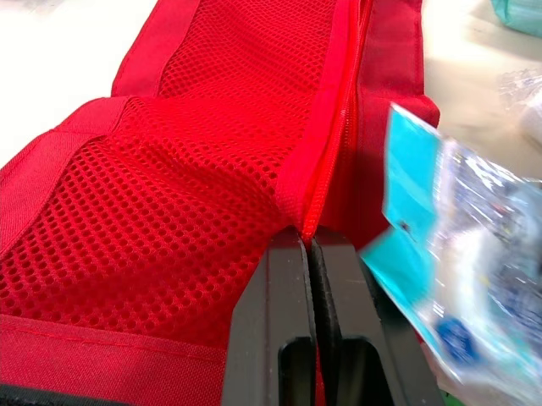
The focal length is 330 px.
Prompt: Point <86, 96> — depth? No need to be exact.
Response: The camera is 19 centimetres from point <86, 96>.

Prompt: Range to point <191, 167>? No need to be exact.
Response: 12 centimetres.

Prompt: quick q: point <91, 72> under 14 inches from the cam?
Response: Yep

